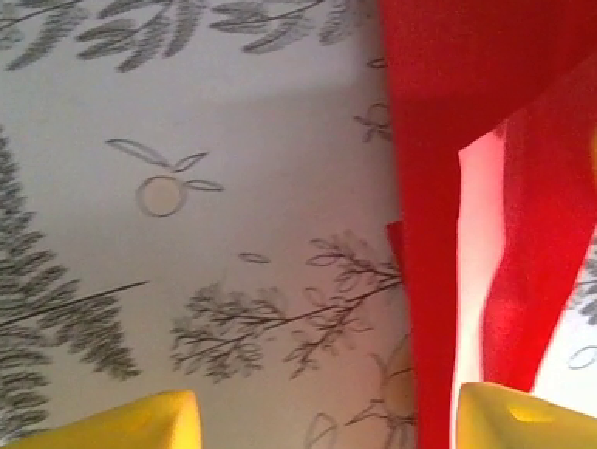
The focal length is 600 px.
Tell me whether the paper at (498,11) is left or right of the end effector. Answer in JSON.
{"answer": "right"}

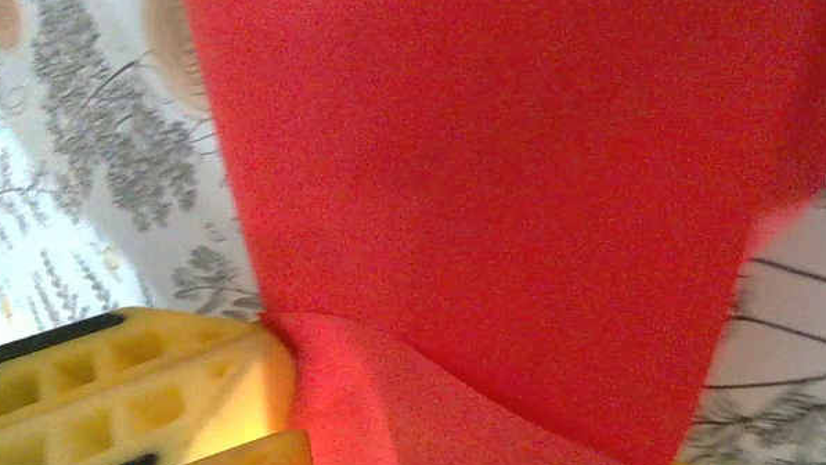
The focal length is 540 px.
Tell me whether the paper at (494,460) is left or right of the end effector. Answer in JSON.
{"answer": "right"}

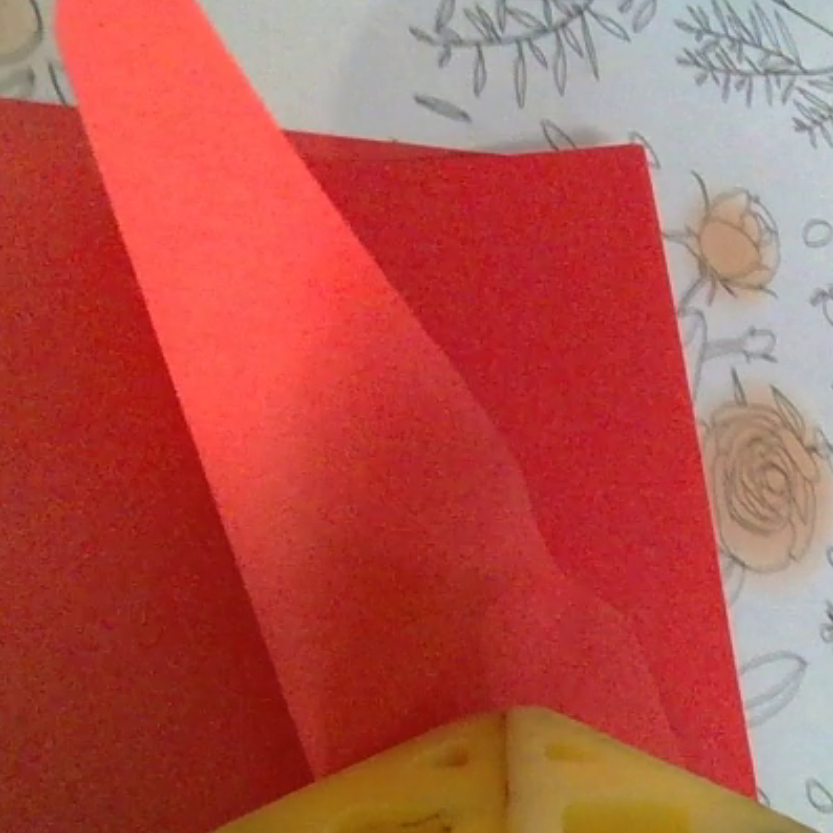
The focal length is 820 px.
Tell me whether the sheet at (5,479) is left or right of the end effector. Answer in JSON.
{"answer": "left"}

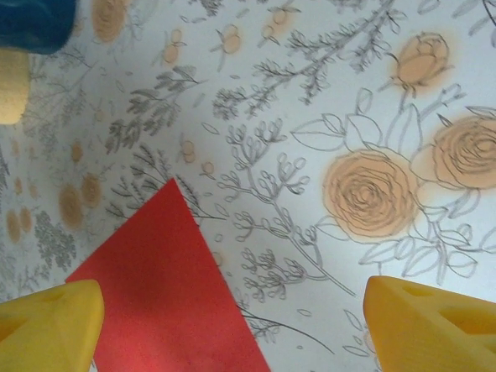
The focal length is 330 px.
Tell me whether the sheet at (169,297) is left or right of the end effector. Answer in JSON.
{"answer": "left"}

